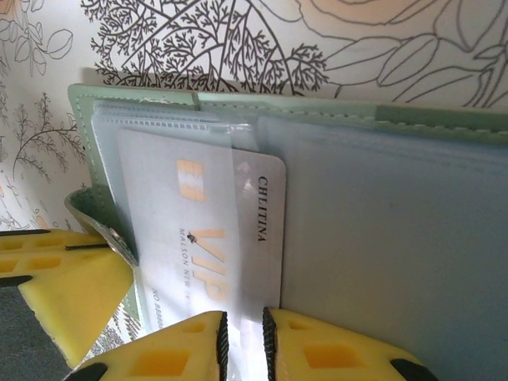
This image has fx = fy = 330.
Which way, up or down in its own camera frame, should the end effector shift to point directly at the white plastic VIP card near x=199, y=226? Answer in a sentence.
=> From the wrist cam's viewpoint, getting the tool on the white plastic VIP card near x=199, y=226 means going up.
How big is the sideways gap from the hand to the white plastic VIP card near x=199, y=226, and which way? Answer in a sentence.
=> The side offset from the fingertips to the white plastic VIP card near x=199, y=226 works out to 0.014m left.
Looking down the gripper's axis, how far ahead of the tips is the white plastic VIP card near x=199, y=226? Answer in a sentence.
=> Along where the gripper points, the separation between its tips and the white plastic VIP card near x=199, y=226 is 0.013m.
